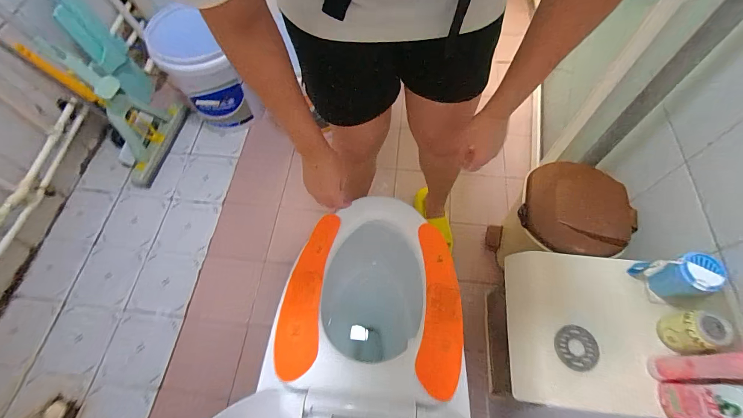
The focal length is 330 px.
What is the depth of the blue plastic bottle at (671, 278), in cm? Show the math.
Endpoints: (631, 276), (721, 261)
Actual size: about 17.9 cm
Apparent size = sqrt((721 - 631)^2 + (276 - 261)^2) = 91 px
Distance from the camera = focal length * actual size / apparent size = 330 * 17.9 / 91 = 64.9 cm
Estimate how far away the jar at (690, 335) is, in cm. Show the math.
Endpoints: (657, 334), (733, 329)
Actual size: about 14.3 cm
Apparent size = sqrt((733 - 657)^2 + (334 - 329)^2) = 76 px
Distance from the camera = focal length * actual size / apparent size = 330 * 14.3 / 76 = 62.1 cm
